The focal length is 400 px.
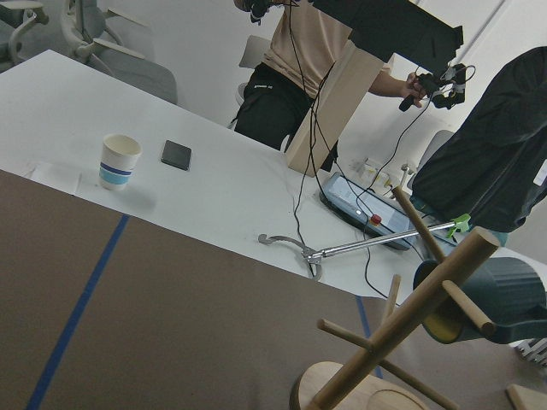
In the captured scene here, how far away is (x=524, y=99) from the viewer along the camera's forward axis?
44.15 inches

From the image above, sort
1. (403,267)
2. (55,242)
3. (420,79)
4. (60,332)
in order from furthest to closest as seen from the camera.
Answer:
(420,79) > (403,267) > (55,242) > (60,332)

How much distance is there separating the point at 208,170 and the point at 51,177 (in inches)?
14.28

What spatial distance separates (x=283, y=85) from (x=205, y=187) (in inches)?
28.74

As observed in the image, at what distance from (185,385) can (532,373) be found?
66.9cm

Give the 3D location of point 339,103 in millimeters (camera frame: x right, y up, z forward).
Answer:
(186, 293, 1124)

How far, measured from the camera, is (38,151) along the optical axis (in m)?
0.73

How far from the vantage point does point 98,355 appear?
400mm

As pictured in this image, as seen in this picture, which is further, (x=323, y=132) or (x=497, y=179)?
(x=497, y=179)

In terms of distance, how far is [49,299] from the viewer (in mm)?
422

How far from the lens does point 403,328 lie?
1.248ft

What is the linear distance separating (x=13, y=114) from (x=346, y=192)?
2.821 feet

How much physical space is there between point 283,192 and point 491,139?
2.269ft

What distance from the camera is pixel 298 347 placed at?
530mm

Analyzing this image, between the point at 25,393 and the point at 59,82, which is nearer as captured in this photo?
the point at 25,393

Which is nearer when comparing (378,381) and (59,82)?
(378,381)

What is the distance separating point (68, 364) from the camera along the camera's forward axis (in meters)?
0.38

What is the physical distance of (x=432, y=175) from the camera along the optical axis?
1.48 m

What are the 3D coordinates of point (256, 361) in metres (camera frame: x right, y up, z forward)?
(-0.021, -0.187, 0.481)

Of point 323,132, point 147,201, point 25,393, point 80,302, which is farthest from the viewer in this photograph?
point 323,132

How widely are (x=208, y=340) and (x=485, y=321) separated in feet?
1.02

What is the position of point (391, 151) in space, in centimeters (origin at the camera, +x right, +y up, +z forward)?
(80.5, 38.0, 271.3)

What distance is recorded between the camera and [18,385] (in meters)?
0.35
